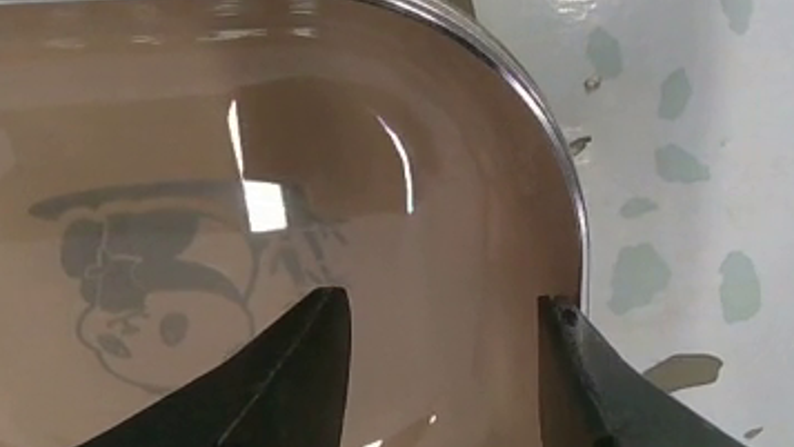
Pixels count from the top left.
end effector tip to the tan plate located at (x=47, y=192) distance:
3.1 inches.
